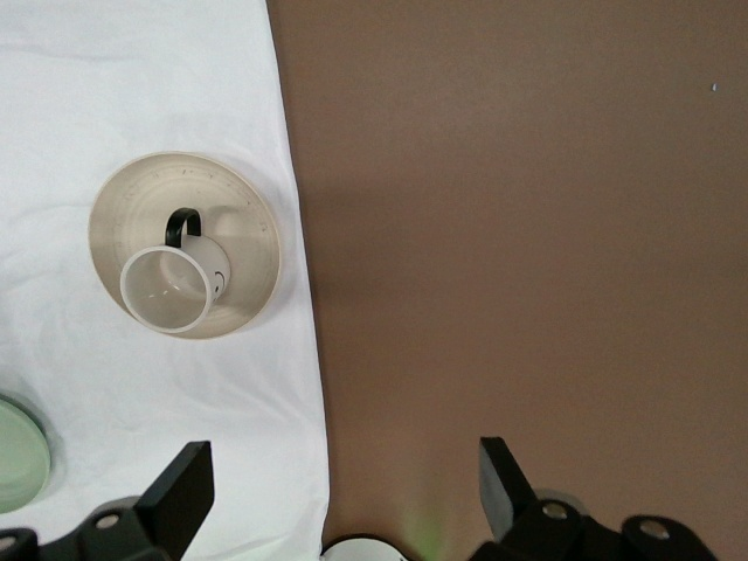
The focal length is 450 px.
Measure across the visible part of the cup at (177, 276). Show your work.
Physical span ≈ 11.7 cm
Edge pixels: (136, 319), (212, 241)
Span in pixels = √((212 − 136)² + (319 − 241)²) = 109 px
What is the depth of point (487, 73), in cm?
49.4
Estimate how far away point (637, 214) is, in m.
0.539
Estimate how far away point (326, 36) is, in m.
0.484
